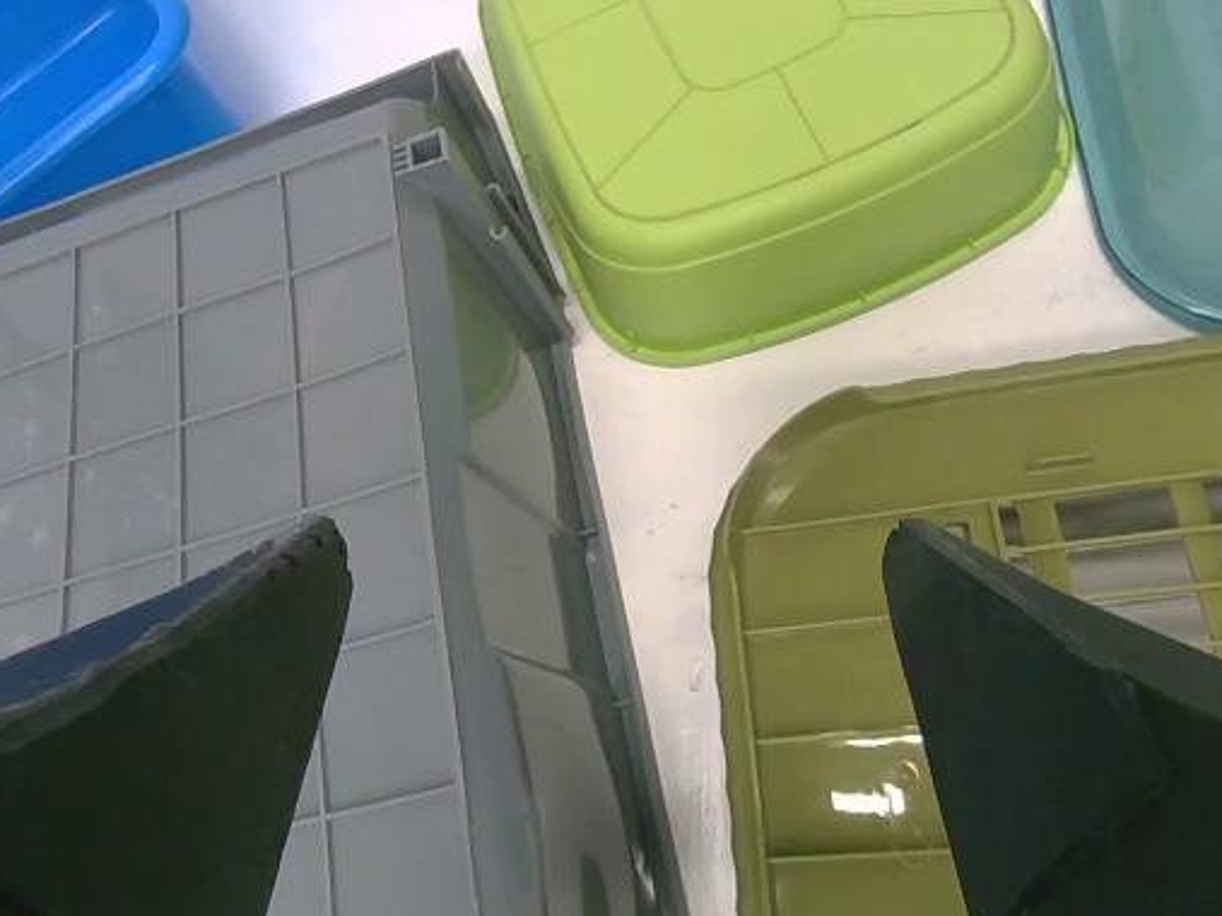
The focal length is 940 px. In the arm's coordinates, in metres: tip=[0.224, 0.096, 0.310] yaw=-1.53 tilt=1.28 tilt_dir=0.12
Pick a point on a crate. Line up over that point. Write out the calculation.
Crate: at (1196, 488)
Going straight down, the gripper lands at: (742, 667)
Gap right in the image: about 0.133 m
Gap up in the image: about 0.045 m
Image right, in the arm's axes = (cos(yaw), sin(yaw)) = (cos(-1.53), sin(-1.53)) = (0.041, -0.999)
Image up, in the arm's axes = (-sin(yaw), cos(yaw)) = (0.999, 0.041)
Move = gap right * image right + gap up * image up = 0.133 * (0.041, -0.999) + 0.045 * (0.999, 0.041) = (0.050, -0.131) m
New position = tip + move = (0.224, 0.096) + (0.050, -0.131) = (0.274, -0.035) m
Length of the move = sqrt(0.050^2 + (-0.131)^2) = 0.140 m
Lined up before moving (within 0.02 m)? 0.140 >= 0.02, so no
